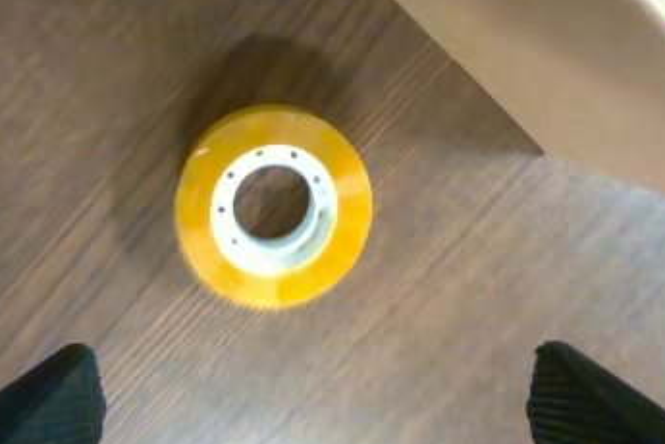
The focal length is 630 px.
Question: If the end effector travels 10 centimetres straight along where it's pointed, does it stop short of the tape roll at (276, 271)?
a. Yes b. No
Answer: b

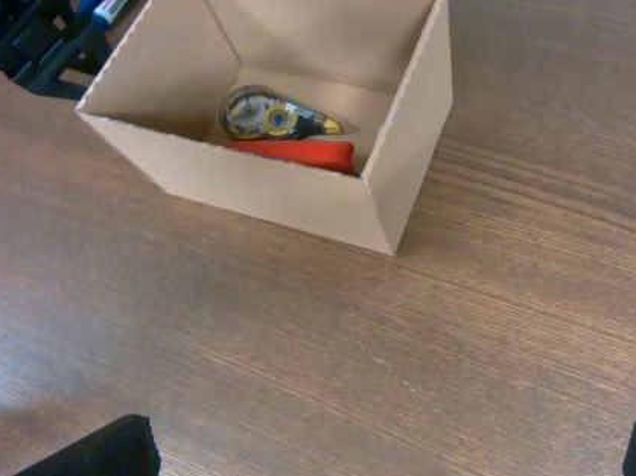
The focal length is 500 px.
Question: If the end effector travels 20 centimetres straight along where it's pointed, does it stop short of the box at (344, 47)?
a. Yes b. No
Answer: a

